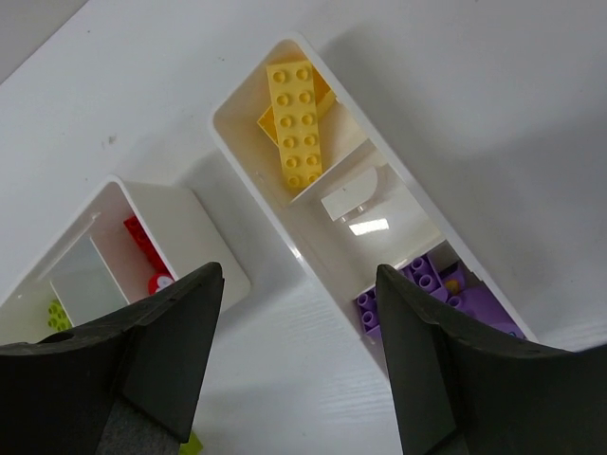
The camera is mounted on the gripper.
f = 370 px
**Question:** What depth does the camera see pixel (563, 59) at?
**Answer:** 24.2 cm

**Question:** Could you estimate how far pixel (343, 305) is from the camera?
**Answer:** 26.3 cm

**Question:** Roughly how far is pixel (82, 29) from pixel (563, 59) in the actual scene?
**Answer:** 45.9 cm

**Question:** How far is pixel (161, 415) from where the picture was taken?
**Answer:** 9.2 cm

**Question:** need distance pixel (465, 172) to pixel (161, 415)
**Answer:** 25.0 cm

